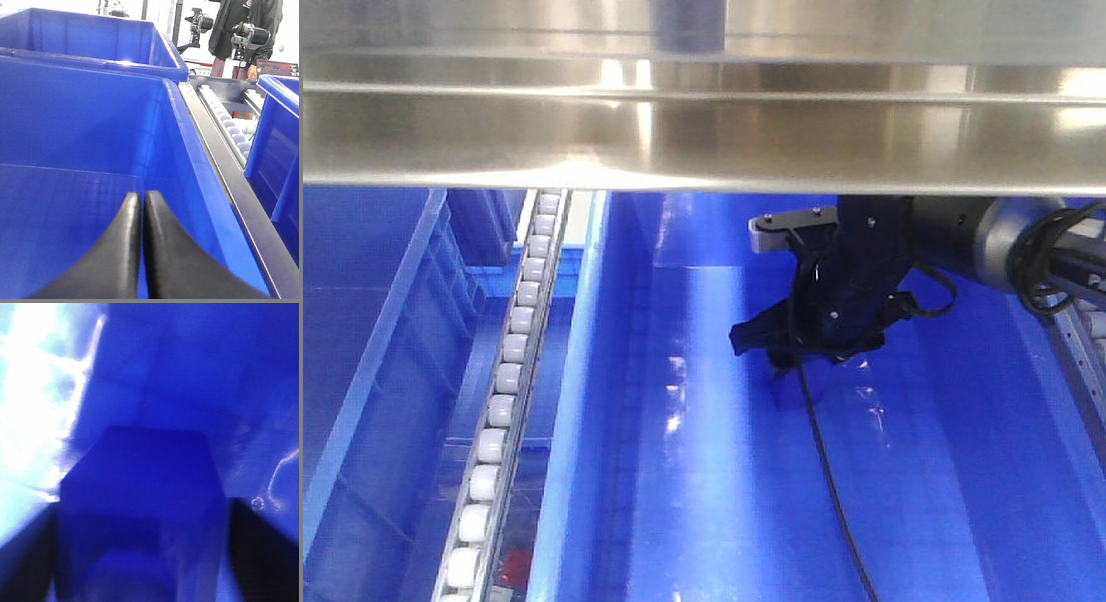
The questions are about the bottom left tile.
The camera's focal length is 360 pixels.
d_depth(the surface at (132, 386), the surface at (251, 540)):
66 millimeters
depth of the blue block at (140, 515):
84 millimeters
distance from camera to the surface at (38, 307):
155 millimeters
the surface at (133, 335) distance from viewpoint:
154 millimeters
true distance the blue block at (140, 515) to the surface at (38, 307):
114 millimeters
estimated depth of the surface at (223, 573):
158 millimeters
